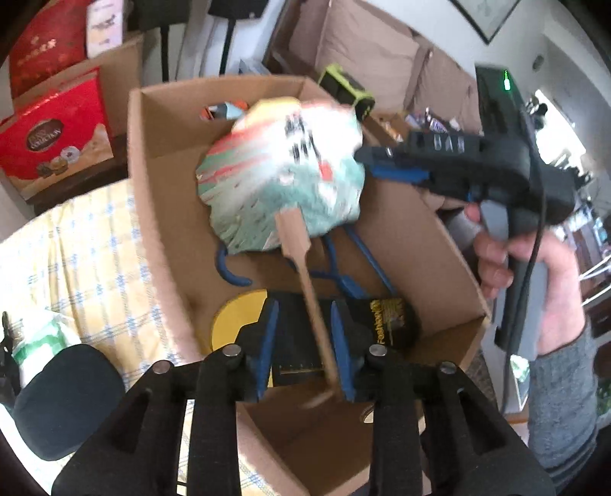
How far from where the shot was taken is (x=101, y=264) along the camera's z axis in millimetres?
190

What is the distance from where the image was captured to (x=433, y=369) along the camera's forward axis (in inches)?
2.76

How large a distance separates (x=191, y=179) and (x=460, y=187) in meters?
0.302

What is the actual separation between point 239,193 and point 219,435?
0.230 meters

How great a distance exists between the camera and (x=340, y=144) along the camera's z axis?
0.735 ft

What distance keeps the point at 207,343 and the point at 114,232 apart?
0.557ft

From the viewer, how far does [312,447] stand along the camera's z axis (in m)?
0.139

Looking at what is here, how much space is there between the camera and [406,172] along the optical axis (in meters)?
0.197

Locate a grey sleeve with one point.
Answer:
(563, 394)

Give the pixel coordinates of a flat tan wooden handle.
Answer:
(306, 282)

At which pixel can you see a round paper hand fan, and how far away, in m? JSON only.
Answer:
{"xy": [283, 179], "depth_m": 0.222}

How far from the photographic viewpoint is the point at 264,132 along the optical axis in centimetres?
24.0

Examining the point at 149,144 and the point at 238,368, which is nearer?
the point at 238,368

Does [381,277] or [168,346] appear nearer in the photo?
[168,346]

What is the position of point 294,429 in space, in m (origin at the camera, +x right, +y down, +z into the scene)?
(-0.009, 0.176, 0.178)

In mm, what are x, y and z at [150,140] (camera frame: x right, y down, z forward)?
(-198, -137, 236)

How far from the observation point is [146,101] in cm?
18.4

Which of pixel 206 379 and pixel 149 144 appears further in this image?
pixel 149 144

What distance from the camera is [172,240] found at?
0.737 ft

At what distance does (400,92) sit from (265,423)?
1198 mm

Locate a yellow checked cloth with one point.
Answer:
(88, 252)
